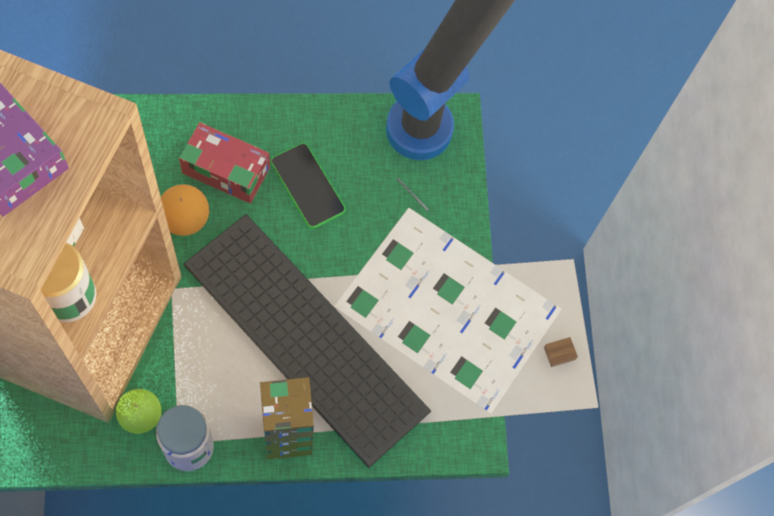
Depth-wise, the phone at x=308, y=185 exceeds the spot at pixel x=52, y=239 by 67 cm.
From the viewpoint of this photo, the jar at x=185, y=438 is 170 cm away.
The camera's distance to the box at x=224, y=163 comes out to 192 cm.
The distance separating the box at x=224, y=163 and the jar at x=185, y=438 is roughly 46 cm.
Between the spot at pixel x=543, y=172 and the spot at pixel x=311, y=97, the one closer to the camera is the spot at pixel x=311, y=97.
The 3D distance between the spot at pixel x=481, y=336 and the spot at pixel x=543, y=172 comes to 106 cm.
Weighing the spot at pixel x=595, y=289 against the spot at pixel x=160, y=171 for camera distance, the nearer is the spot at pixel x=160, y=171.
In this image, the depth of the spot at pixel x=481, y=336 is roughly 191 cm.
